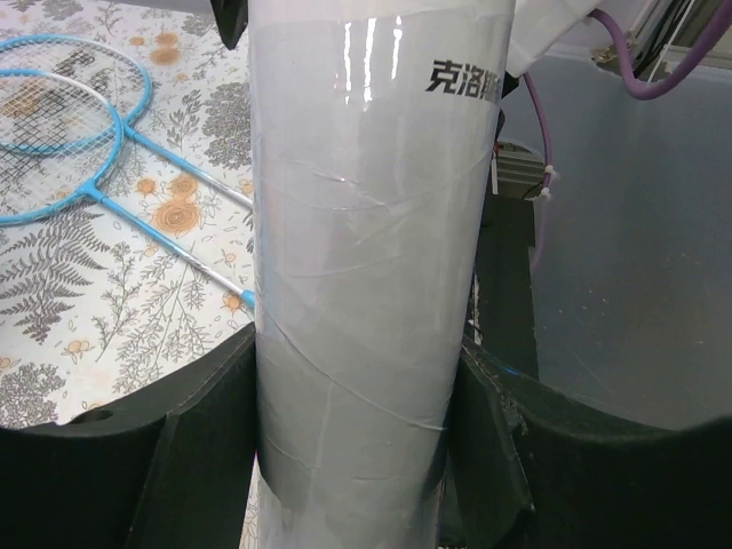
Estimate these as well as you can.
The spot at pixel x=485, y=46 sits 8.5 centimeters from the camera.
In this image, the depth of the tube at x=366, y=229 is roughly 8.8 centimeters.
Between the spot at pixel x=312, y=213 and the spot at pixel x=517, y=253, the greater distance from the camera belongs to the spot at pixel x=517, y=253.
